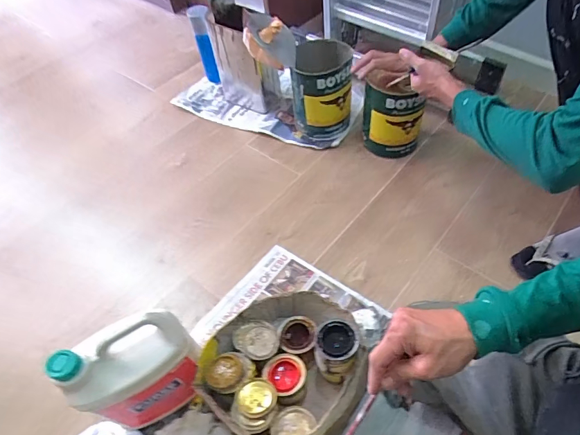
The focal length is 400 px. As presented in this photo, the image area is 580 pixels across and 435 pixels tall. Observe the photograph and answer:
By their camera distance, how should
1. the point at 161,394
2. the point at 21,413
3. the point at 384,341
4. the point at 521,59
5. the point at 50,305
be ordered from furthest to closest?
the point at 521,59 → the point at 50,305 → the point at 21,413 → the point at 161,394 → the point at 384,341

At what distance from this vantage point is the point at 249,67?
1.20 m

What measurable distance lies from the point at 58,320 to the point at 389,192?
81.7 cm

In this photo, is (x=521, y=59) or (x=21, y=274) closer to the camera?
(x=21, y=274)

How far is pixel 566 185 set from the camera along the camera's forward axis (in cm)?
52.5

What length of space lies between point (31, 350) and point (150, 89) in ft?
2.90

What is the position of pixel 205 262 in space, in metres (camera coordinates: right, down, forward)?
(-0.189, 0.109, 0.938)

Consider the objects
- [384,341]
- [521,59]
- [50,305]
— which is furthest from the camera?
[521,59]

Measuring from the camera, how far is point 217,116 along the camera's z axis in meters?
1.29

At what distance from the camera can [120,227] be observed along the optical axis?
103.8 centimetres

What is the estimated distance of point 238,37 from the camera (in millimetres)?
1130

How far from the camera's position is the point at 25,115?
4.432 ft

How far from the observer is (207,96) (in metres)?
1.36

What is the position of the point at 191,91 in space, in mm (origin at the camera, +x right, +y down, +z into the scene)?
(-305, -396, 1381)

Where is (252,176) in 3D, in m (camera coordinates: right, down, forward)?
(-0.094, -0.106, 1.111)

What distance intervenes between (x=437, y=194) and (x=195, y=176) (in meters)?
0.64

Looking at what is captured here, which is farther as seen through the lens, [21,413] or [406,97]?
[406,97]

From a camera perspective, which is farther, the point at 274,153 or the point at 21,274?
the point at 274,153

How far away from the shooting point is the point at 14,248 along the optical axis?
108.8cm

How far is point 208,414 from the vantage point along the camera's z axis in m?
0.71

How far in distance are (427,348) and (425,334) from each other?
1.4 cm

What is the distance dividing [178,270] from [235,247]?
13.8 cm

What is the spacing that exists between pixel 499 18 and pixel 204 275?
2.893 feet
